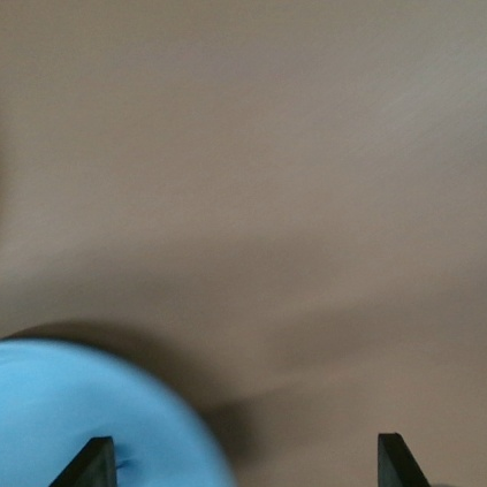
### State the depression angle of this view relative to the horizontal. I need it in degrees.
83°

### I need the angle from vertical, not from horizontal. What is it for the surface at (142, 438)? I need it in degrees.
87°

